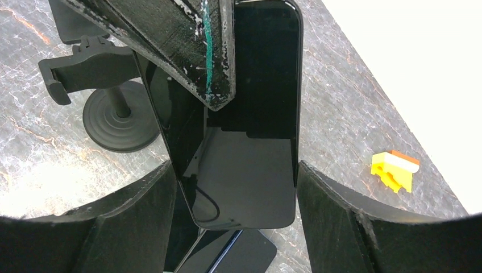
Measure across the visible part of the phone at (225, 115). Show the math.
Physical span ≈ 6.7 cm
Opposite edges: (156, 115), (299, 115)
Apparent span = 299 - 156 = 143 px
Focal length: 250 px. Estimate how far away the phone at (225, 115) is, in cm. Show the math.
Depth = focal length × physical span / apparent span = 250 × 6.7 / 143 = 11.7 cm
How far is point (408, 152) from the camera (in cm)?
50.7
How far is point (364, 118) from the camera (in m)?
0.499
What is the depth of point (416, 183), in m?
0.492
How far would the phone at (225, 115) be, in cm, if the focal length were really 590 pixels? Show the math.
Depth = focal length × physical span / apparent span = 590 × 6.7 / 143 = 27.6 cm
